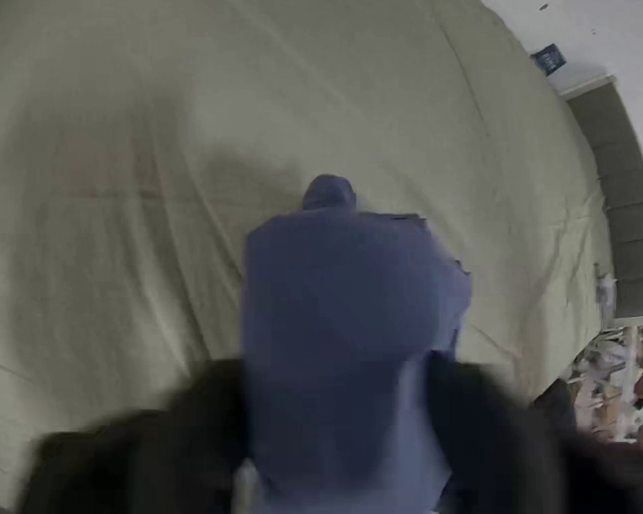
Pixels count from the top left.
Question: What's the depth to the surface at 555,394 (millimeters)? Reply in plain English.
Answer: The surface at 555,394 has a depth from the camera of 431 mm.

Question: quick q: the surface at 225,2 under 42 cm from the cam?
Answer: Yes.

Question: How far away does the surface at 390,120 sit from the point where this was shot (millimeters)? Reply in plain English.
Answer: From where the picture was taken, the surface at 390,120 is about 242 mm away.

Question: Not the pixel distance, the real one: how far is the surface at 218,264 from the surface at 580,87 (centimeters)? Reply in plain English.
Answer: The surface at 580,87 lies at a distance from the surface at 218,264 of about 174.5 cm.

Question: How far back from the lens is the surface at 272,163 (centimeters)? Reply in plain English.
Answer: The surface at 272,163 has a depth from the camera of 18.6 cm.

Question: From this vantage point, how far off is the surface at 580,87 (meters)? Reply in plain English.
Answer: Seen from the camera, the surface at 580,87 lies at a depth of 0.846 m.

